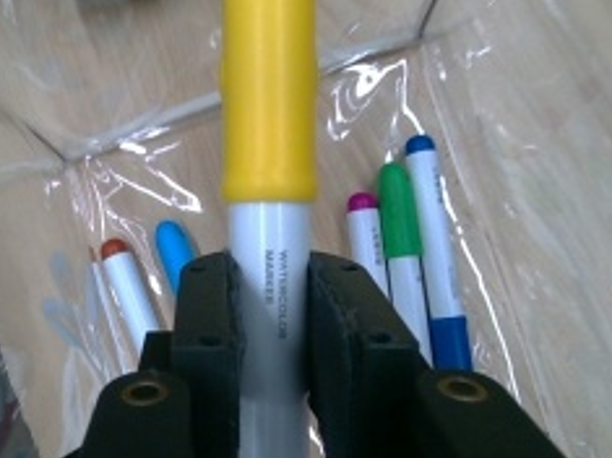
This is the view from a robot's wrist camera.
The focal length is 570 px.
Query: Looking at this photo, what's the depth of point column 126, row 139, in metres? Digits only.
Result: 0.291
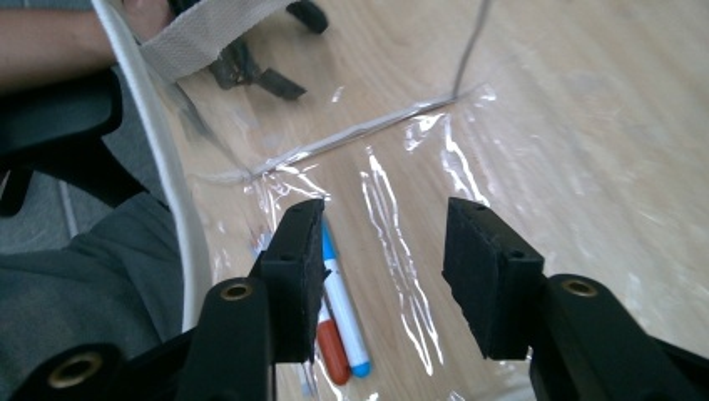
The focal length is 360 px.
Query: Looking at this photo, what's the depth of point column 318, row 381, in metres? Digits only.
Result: 0.275
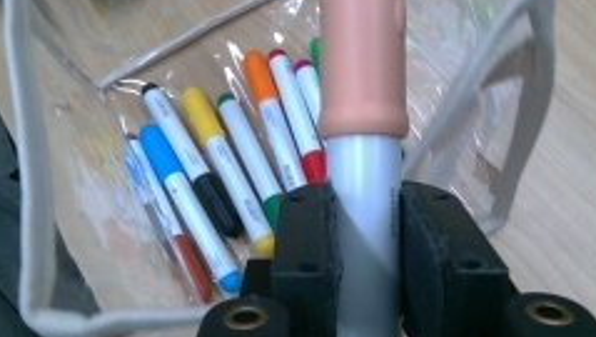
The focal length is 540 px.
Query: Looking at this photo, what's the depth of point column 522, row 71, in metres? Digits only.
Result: 0.192
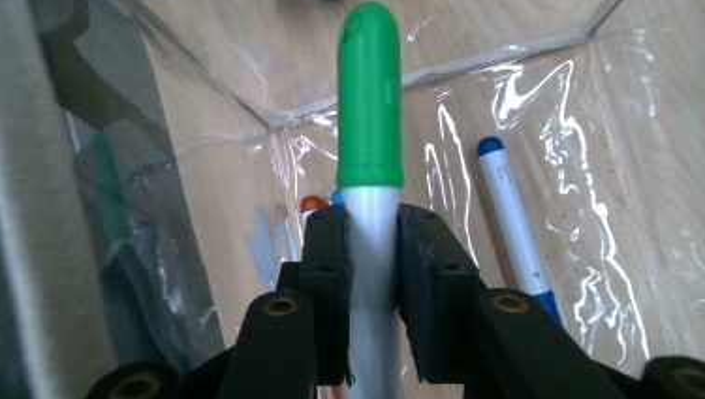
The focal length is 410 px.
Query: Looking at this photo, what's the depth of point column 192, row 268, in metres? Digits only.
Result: 0.284
